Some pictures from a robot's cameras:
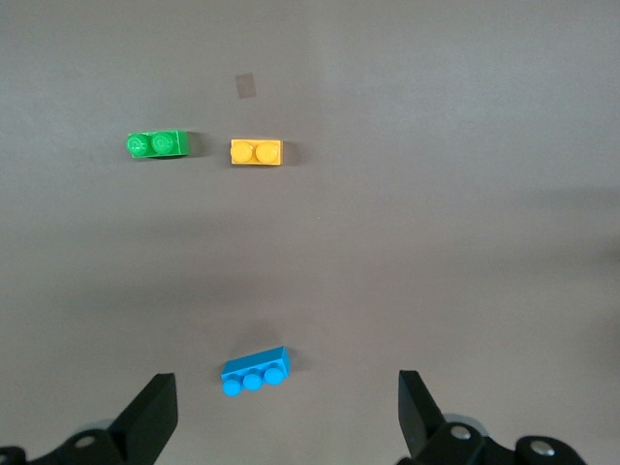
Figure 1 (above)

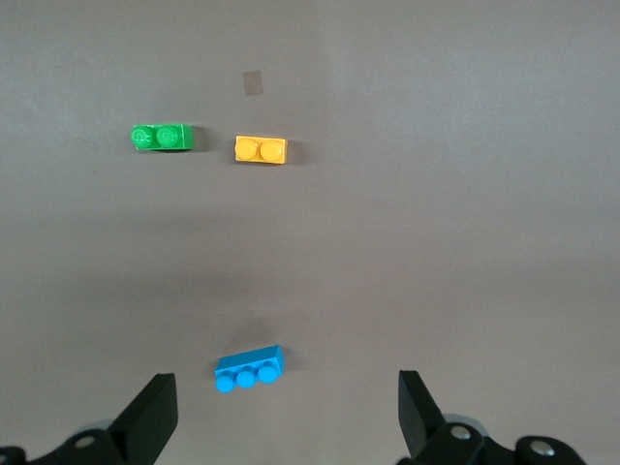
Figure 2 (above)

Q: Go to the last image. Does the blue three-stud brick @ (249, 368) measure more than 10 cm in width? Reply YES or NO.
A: NO.
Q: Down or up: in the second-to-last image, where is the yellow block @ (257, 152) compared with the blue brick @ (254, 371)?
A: up
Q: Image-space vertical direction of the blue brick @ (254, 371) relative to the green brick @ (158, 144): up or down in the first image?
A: down
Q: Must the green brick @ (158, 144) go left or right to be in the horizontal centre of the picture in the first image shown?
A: right
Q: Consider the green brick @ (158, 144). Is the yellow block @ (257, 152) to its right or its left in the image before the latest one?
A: right
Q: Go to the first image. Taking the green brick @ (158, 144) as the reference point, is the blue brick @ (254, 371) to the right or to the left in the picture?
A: right
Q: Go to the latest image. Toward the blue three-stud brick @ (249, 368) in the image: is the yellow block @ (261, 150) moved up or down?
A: down
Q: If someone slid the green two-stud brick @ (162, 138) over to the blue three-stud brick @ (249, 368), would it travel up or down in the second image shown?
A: down
